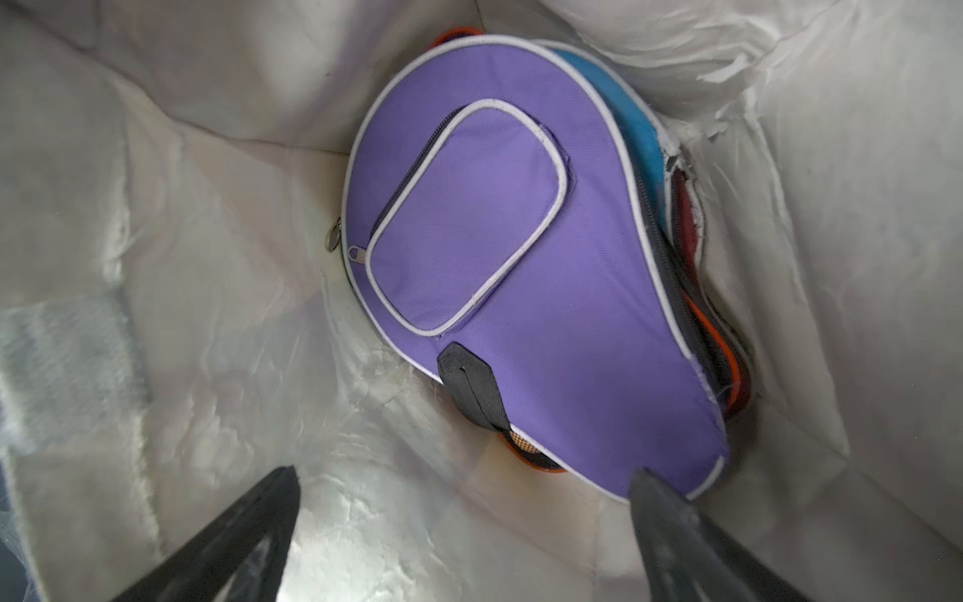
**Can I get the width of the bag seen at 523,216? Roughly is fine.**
Approx. 10 inches.

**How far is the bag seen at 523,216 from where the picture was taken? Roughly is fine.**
Approx. 7 inches.

